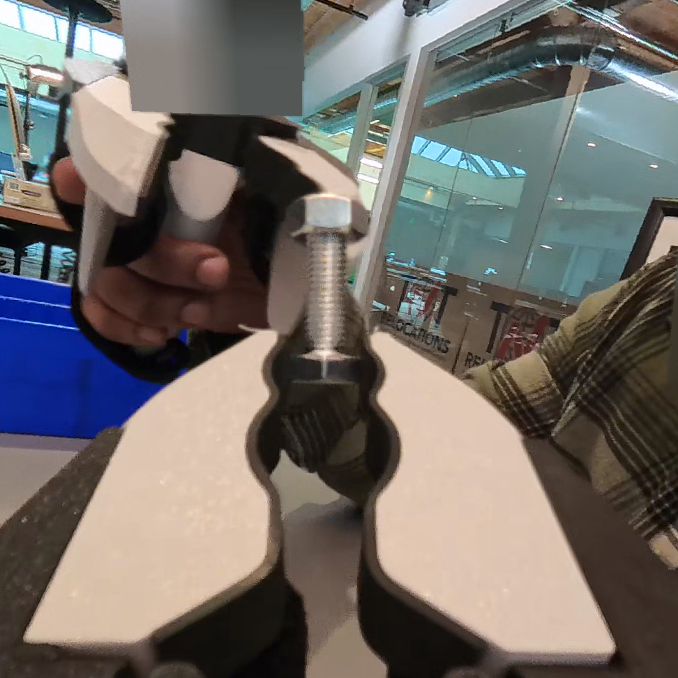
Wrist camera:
Query: Is the spot at pixel (x=531, y=148) less than 500cm out from the lens?
Result: yes
Query: Do you think the spot at pixel (x=460, y=529) or the spot at pixel (x=374, y=81) is closer to the camera?
Result: spot at pixel (x=460, y=529)
Query: whats closer to the camera the spot at pixel (x=434, y=469) or the spot at pixel (x=165, y=613)
Result: spot at pixel (x=165, y=613)
Query: Relative to the camera, is the spot at pixel (x=79, y=70) farther off than the spot at pixel (x=103, y=664)?
Result: yes
